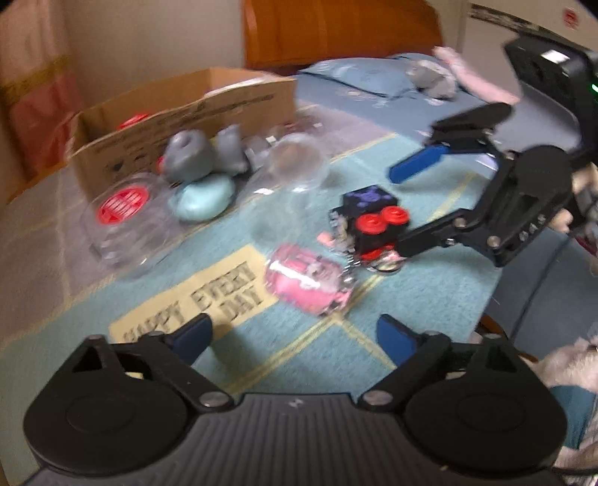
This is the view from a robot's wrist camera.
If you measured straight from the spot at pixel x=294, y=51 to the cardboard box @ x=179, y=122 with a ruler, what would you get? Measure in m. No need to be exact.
1.05 m

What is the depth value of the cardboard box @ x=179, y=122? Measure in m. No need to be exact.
0.22 m

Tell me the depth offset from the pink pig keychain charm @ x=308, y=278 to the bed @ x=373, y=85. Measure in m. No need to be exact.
0.70 m

